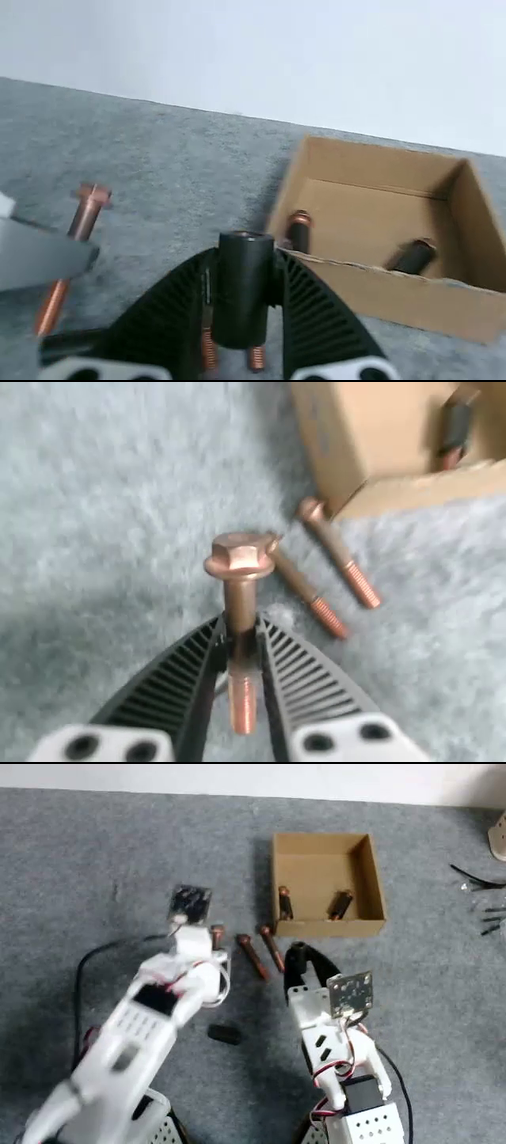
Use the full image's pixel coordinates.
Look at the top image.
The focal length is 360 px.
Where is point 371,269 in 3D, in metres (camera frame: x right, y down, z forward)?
(0.065, 0.048, 0.214)

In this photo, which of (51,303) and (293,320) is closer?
(293,320)

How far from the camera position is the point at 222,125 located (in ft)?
1.560

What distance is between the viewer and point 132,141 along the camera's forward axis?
17.03 inches

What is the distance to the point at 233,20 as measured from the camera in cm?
42.9

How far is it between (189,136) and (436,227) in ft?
0.977

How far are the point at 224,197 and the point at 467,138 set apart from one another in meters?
0.305

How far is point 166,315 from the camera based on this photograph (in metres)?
0.091

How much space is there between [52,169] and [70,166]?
1.7cm

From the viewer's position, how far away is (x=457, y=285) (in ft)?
0.675

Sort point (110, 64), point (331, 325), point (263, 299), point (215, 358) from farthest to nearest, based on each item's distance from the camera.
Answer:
1. point (110, 64)
2. point (215, 358)
3. point (263, 299)
4. point (331, 325)

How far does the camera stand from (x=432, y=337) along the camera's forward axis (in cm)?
23.3

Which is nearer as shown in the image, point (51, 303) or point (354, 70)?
point (51, 303)

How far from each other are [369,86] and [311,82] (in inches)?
2.75

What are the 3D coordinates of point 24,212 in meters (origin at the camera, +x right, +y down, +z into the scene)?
(-0.215, 0.020, 0.322)

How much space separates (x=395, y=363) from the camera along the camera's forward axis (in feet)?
0.715

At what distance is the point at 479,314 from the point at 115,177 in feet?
1.100

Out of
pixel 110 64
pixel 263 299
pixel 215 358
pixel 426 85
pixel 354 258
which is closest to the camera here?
pixel 263 299

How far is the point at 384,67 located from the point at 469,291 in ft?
0.943

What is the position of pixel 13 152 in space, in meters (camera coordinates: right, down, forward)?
(-0.283, -0.043, 0.407)

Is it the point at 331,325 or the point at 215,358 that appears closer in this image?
the point at 331,325

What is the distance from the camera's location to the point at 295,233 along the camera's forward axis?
0.285 metres

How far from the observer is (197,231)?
307mm
